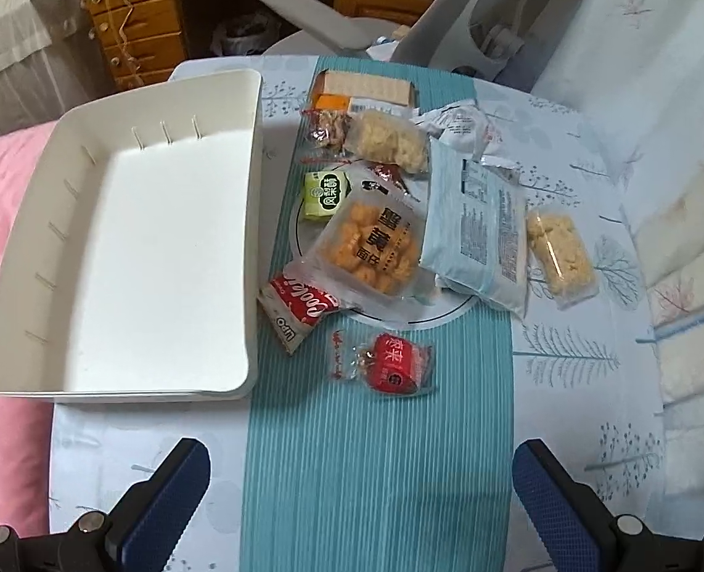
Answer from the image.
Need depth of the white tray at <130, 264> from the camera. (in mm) 328 mm
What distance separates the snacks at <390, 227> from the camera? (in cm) 31.2 cm
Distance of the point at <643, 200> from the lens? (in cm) 38.5 cm
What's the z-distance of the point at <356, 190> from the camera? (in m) 0.325 m
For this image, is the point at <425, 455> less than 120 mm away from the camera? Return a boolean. False
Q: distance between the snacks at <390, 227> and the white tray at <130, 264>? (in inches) 9.8 in
